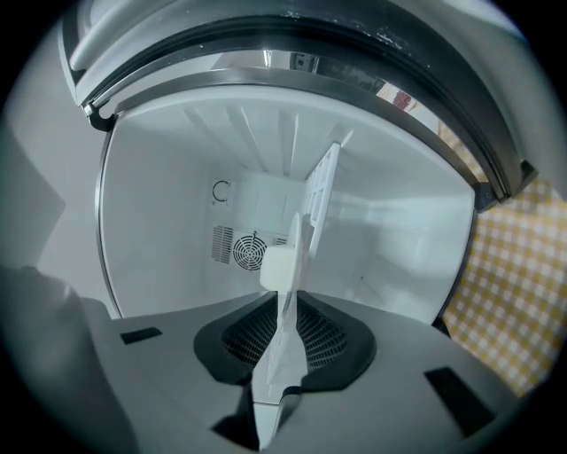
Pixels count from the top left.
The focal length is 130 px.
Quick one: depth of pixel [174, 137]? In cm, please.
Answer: roughly 12.0 centimeters
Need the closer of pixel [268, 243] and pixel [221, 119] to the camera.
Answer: pixel [221, 119]
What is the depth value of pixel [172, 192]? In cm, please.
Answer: roughly 18.3 centimeters
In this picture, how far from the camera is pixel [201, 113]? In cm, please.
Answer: roughly 8.0 centimeters
